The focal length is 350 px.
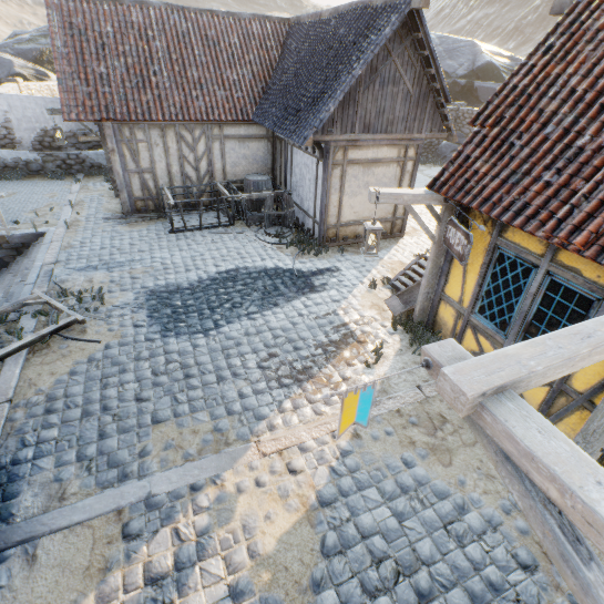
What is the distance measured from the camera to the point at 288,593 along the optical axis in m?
3.74

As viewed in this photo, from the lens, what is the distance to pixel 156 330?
712 cm

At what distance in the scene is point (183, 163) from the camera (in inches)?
460

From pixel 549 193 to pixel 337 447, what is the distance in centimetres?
446

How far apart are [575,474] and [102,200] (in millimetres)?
15114

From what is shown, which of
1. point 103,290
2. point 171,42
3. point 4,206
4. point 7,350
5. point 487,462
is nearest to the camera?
point 487,462

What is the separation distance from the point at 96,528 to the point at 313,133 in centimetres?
849

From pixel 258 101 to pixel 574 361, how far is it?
485 inches

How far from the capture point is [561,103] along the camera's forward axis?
485 centimetres

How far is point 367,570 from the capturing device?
154 inches

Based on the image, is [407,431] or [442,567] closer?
[442,567]

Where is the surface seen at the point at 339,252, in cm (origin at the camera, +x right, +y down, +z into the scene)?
(112, -149, 1038)

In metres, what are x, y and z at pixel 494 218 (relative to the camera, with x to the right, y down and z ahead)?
(2.72, -1.18, 4.88)

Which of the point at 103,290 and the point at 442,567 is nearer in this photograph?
the point at 442,567

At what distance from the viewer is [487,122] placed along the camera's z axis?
5534 millimetres

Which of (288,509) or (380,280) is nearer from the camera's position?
(288,509)

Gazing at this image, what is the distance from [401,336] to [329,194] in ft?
15.2

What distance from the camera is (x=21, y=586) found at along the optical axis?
147 inches

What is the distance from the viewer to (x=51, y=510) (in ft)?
14.2

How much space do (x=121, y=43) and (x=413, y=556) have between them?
47.5 ft

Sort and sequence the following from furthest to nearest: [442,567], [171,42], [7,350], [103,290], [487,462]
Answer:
[171,42]
[103,290]
[7,350]
[487,462]
[442,567]

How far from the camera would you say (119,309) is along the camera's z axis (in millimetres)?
7651

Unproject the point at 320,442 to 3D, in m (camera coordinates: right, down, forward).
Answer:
(0.28, 2.02, 5.18)
